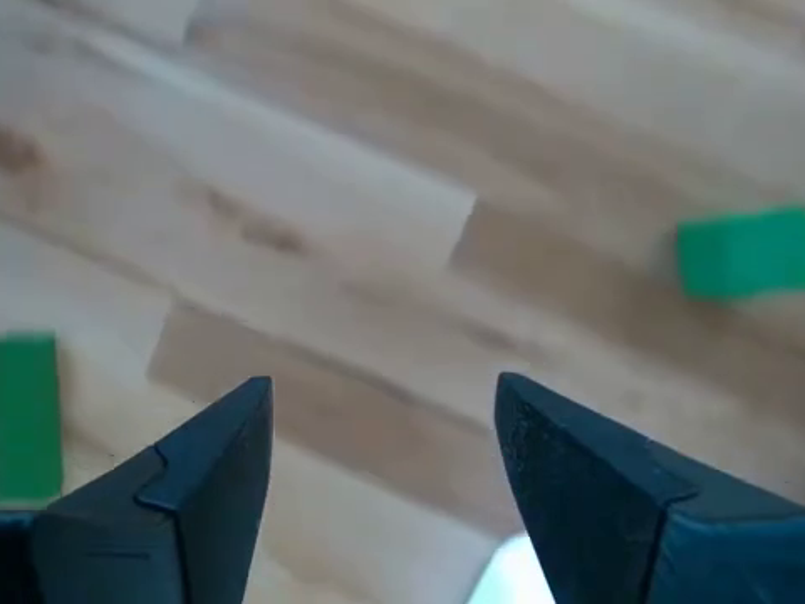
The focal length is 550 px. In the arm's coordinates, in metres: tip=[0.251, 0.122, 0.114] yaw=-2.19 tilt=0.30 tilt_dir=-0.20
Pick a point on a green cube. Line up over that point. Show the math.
Green cube: at (743, 250)
Spot straight below the gripper: (400, 321)
Offset right in the picture ≈ 0.125 m
Offset up in the picture ≈ 0.031 m
Picture right, in the arm's axes = (cos(yaw), sin(yaw)) = (cos(-2.19), sin(-2.19)) = (-0.580, -0.814)
Picture up, in the arm's axes = (-sin(yaw), cos(yaw)) = (0.814, -0.580)
Move = offset right · picture right + offset up · picture up = 0.125 · (-0.580, -0.814) + 0.031 · (0.814, -0.580) = (-0.047, -0.120) m
New position = tip + move = (0.251, 0.122) + (-0.047, -0.120) = (0.204, 0.002) m
Distance to move = √((-0.047)² + (-0.120)²) = 0.129 m
Already lined up (within 0.02 m)? 0.129 ≥ 0.02, so no
